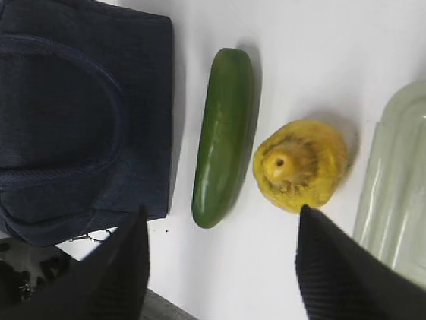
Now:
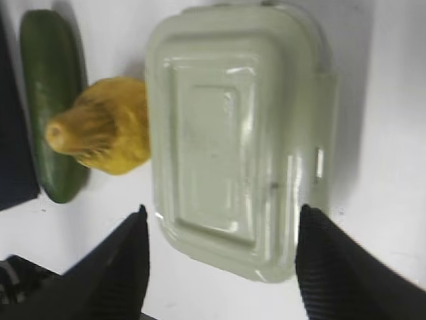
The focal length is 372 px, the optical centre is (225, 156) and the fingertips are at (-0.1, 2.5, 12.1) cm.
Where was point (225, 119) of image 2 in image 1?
out of view
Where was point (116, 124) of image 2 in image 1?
[318, 165]
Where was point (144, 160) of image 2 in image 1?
[324, 203]
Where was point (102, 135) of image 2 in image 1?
[308, 173]
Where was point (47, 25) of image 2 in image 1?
[240, 63]
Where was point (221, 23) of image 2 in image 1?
out of view
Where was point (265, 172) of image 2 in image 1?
out of view
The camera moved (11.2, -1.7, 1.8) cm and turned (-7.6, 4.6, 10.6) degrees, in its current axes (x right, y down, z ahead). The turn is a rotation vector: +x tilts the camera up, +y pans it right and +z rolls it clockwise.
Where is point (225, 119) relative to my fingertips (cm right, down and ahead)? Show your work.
Match in image 1: out of view, so can't triangulate
Depth by eye: about 18.0 cm
Right of the camera = (x - centre x) * depth / focal length = (225 - 225) * 18.0 / 372 = 0.0 cm
Down from the camera = (y - centre y) * depth / focal length = (119 - 156) * 18.0 / 372 = -1.8 cm
From the fingertips = (right, down, depth) - fingertips = (0.0, -1.8, 18.0) - (-0.1, 2.5, 12.1) = (0.1, -4.3, 5.9) cm
Is that point where the fingertips would close? no
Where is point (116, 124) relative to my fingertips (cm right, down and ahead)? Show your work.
Match in image 1: (318, 165)
Lens distortion: small
Without the rotation = (318, 165) rotated by (7.6, -4.6, -10.6) degrees = (283, 102)
Shift in x = 283 - 116 = 167 px
Pixels from centre = 283 - 225 = 58 px
Depth = (focal length * move right - pixels from centre * move ahead) / shift = (372 * 11.2 - 58 * 1.8) / 167 = (4166.4 - 104.4) / 167 = 4062 / 167 = 24.3 cm
Right of the camera = (x - centre x) * depth / focal length = (116 - 225) * 24.3 / 372 = -7.1 cm
Down from the camera = (y - centre y) * depth / focal length = (124 - 156) * 24.3 / 372 = -2.1 cm
From the fingertips = (right, down, depth) - fingertips = (-7.1, -2.1, 24.3) - (-0.1, 2.5, 12.1) = (-7.0, -4.6, 12.2) cm
Is that point where the fingertips would close? no
